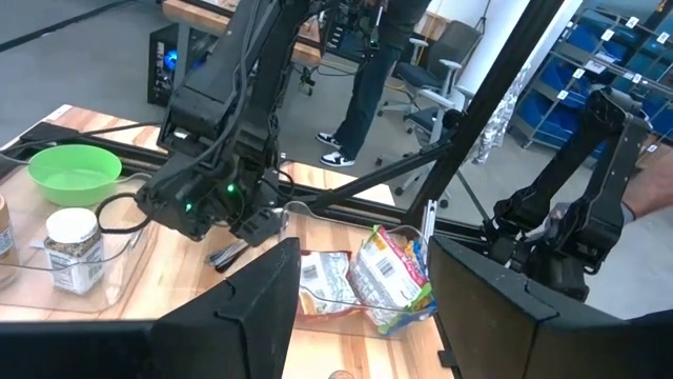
* **point (314, 223) camera range (feet):** 2.3
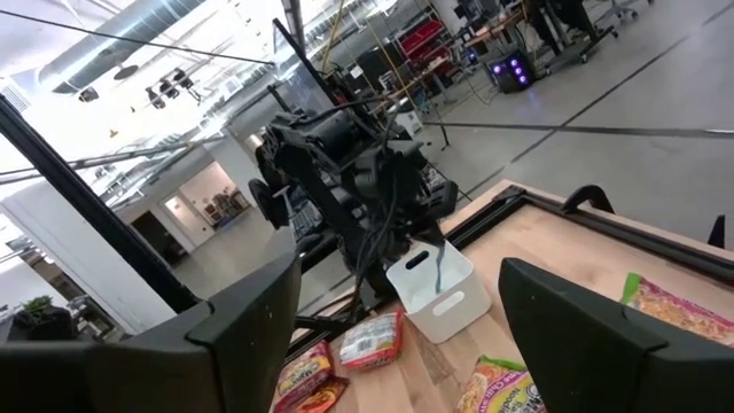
* **point (689, 317) camera range (feet):** 1.2
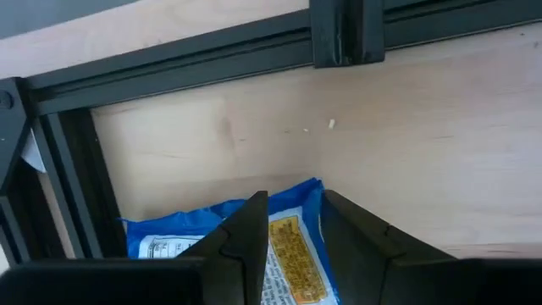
* **point (481, 24) camera range (feet):** 0.3
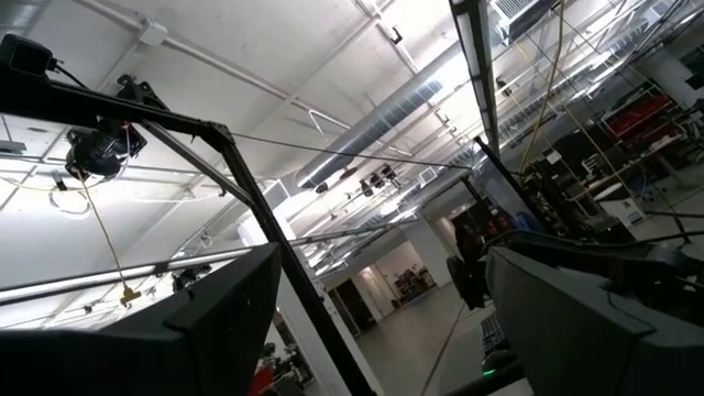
* **point (628, 154) camera range (feet):** 16.7
